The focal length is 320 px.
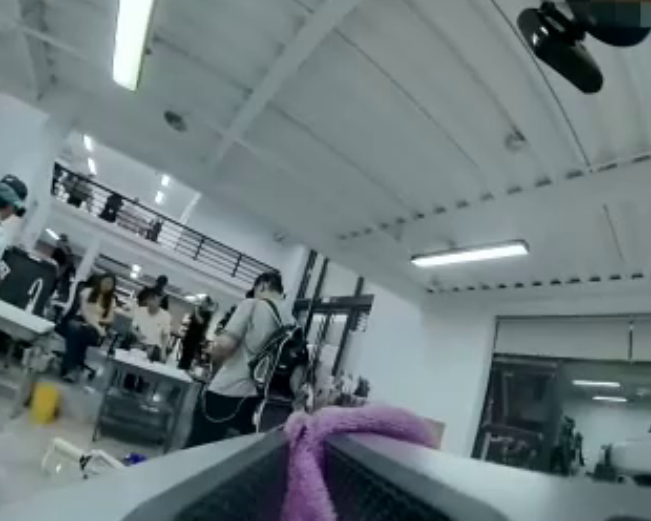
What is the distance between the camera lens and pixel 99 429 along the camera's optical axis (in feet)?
7.13

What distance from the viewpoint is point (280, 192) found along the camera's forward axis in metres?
3.42

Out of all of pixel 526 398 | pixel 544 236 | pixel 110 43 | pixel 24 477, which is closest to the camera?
pixel 24 477

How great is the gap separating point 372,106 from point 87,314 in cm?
331.2

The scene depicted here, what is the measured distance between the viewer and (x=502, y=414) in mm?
3644

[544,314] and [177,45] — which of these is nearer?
[177,45]

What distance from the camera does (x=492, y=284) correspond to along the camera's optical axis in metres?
4.16

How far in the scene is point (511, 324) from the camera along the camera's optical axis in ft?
13.26

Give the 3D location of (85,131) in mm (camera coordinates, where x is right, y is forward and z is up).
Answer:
(-2295, 2489, 1299)

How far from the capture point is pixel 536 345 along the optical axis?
3.70 metres

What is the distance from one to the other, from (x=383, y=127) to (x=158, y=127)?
2.09 metres

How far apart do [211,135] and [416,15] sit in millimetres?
2004

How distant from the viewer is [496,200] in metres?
2.54

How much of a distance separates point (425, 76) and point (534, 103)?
0.66 m

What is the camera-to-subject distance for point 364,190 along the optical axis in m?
2.97

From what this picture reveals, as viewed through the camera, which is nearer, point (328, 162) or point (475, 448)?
point (328, 162)

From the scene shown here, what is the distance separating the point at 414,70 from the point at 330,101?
2.031 ft

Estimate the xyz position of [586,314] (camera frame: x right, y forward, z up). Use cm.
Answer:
(320.1, 330.0, -60.5)

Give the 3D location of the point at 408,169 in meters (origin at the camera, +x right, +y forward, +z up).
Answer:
(0.678, 2.536, 0.746)

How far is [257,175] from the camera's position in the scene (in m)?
3.19

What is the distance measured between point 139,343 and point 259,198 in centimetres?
203.4

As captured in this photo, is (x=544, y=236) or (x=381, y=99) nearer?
(x=381, y=99)

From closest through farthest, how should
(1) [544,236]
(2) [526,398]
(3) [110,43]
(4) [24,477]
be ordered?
(4) [24,477] < (3) [110,43] < (1) [544,236] < (2) [526,398]
